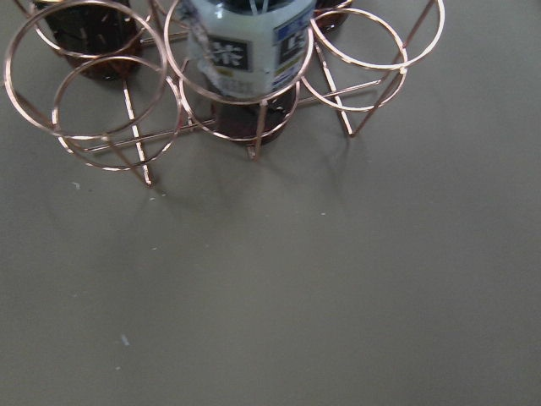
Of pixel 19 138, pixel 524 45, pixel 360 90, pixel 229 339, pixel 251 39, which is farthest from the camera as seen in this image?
pixel 524 45

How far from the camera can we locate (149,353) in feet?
0.915

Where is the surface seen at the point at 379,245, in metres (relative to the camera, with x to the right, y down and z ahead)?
(0.087, 0.032, 0.313)

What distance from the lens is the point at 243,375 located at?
11.04 inches

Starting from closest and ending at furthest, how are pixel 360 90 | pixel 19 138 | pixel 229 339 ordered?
pixel 229 339 → pixel 19 138 → pixel 360 90

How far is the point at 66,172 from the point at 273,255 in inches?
6.82

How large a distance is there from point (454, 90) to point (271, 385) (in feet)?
0.969

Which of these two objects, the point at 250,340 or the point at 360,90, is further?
the point at 360,90

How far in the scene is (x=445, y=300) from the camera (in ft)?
1.005

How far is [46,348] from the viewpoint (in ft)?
0.901

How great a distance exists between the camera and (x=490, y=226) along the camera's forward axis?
32.5cm

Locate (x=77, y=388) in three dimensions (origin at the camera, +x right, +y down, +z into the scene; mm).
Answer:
(-133, 126, 270)

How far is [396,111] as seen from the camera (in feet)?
1.133

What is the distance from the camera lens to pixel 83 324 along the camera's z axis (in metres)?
0.280

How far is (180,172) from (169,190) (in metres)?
0.017

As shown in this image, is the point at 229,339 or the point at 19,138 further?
the point at 19,138

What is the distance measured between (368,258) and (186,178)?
0.516ft

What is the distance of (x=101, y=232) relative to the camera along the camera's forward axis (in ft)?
0.970

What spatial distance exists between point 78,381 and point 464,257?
303 millimetres

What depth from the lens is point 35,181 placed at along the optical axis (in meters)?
0.302

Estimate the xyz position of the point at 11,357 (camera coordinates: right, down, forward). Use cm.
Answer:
(-18.0, 10.6, 27.1)

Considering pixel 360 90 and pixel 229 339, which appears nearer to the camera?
pixel 229 339

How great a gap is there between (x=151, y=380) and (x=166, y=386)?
0.012 metres
